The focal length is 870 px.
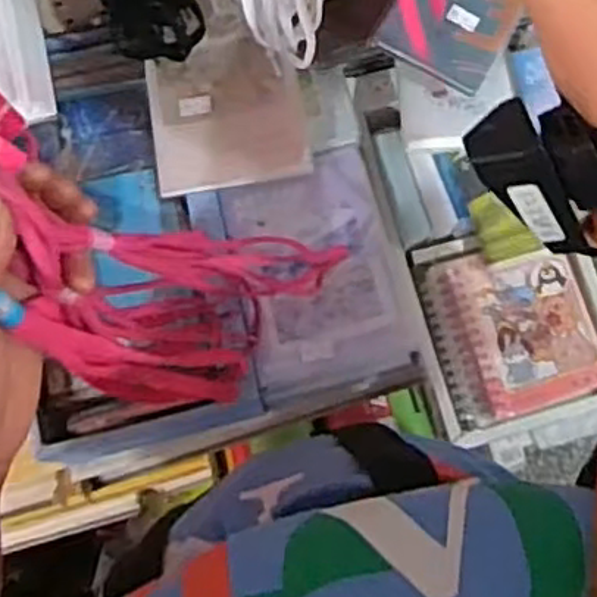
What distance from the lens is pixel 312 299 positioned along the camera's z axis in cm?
57.8

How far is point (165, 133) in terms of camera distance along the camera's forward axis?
0.582m

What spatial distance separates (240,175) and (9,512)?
27.5cm

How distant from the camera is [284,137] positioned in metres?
0.567

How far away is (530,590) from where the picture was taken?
30.8 centimetres

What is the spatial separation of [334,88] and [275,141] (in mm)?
63

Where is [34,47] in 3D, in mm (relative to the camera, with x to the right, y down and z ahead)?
(-148, -142, 490)

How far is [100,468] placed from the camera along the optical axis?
0.656 metres

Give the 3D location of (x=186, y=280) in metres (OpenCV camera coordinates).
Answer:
(-0.058, -0.012, 0.471)

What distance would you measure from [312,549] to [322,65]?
34.9 cm

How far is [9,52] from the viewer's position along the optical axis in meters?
0.480

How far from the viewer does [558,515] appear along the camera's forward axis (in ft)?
1.074

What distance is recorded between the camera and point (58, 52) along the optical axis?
60.6cm

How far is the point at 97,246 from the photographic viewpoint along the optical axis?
0.414 meters

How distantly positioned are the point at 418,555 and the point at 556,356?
29.4cm

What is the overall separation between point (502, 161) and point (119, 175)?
322 millimetres

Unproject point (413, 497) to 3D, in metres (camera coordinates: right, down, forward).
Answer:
(0.047, 0.077, 0.362)
